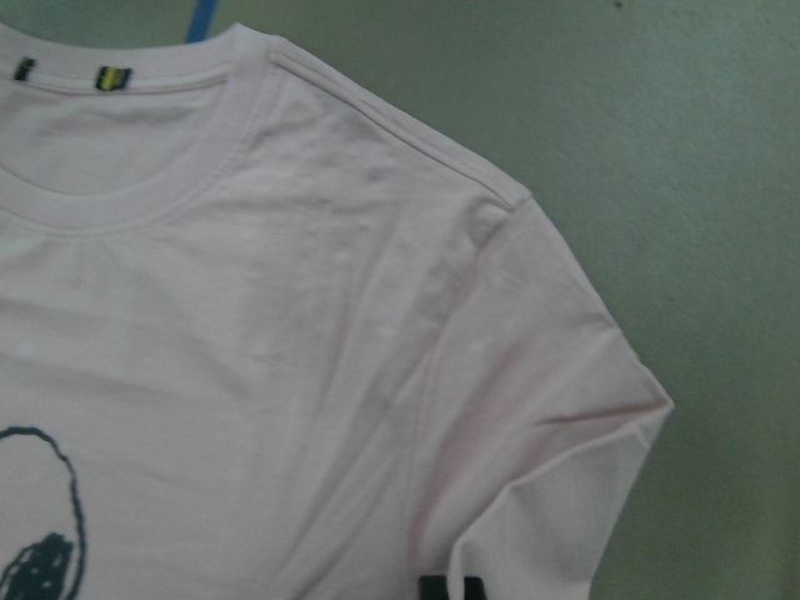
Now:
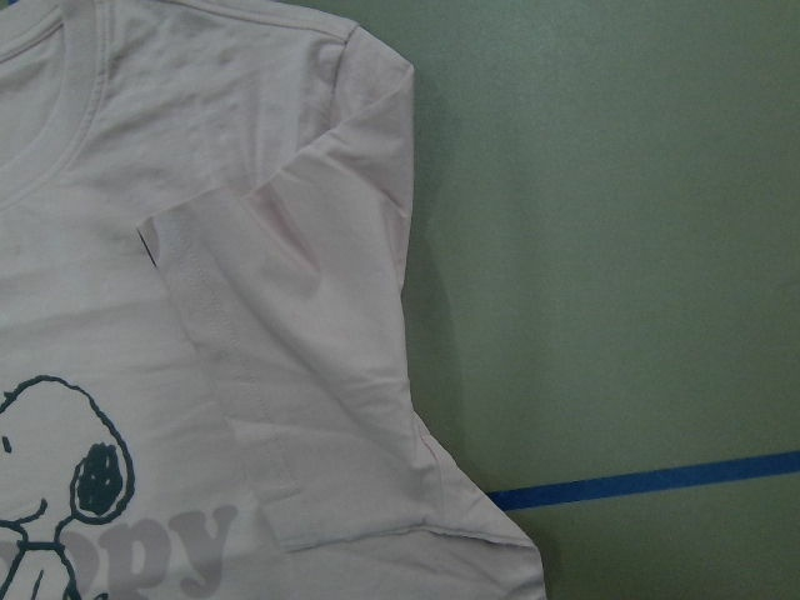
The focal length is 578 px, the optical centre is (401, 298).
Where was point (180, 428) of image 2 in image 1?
[153, 557]
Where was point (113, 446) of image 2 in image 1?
[71, 545]
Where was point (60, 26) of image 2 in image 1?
[223, 82]
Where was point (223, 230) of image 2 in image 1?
[296, 356]
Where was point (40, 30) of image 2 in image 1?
[202, 77]
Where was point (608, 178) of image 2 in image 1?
[764, 479]
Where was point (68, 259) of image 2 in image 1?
[122, 316]
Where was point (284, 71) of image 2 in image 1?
[432, 213]
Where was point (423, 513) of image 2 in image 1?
out of view
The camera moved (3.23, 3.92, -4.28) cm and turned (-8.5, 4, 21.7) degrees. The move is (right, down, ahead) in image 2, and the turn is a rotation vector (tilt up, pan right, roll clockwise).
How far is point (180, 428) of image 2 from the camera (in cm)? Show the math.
Match in image 1: (153, 557)
Lens distortion: small
Corrected for the turn = (153, 557) rotated by (8.5, -4, -21.7) degrees = (217, 543)
Parallax in y = 543 - 428 = 115 px
Pixels from centre = 543 - 298 = 245 px
Depth = (focal length * move down - pixels from centre * move ahead) / parallax = (578 * 3.92 - 245 * (-4.28)) / 115 = (2265.76 - (-1048.6)) / 115 = 3314.36 / 115 = 28.8 cm
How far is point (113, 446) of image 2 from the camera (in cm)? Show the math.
Match in image 1: (71, 545)
Lens distortion: small
Corrected for the turn = (71, 545) rotated by (8.5, -4, -21.7) degrees = (138, 564)
Parallax in y = 564 - 446 = 118 px
Pixels from centre = 564 - 298 = 266 px
Depth = (focal length * move down - pixels from centre * move ahead) / parallax = (578 * 3.92 - 266 * (-4.28)) / 118 = (2265.76 - (-1138.48)) / 118 = 3404.24 / 118 = 28.8 cm
